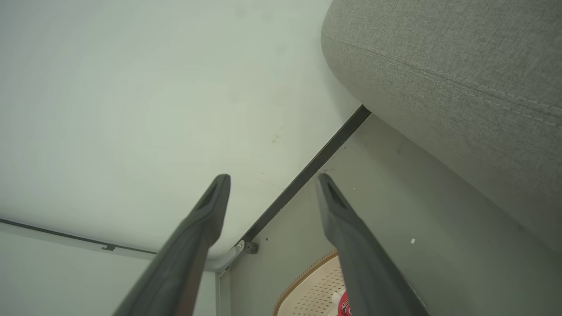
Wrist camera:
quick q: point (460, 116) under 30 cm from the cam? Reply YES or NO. YES.
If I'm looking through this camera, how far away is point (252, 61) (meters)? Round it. 0.49 m.
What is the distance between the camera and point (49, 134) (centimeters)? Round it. 50 cm.
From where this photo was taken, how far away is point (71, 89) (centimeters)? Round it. 45 cm.
